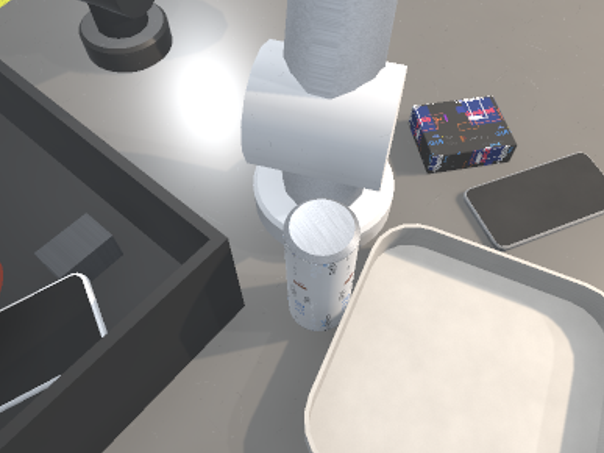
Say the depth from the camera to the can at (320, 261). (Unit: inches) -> 14.1 in.
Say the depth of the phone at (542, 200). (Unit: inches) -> 20.8 in.
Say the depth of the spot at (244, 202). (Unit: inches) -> 21.2 in.
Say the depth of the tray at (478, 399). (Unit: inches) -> 17.1 in.
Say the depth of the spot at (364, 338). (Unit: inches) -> 18.2 in.
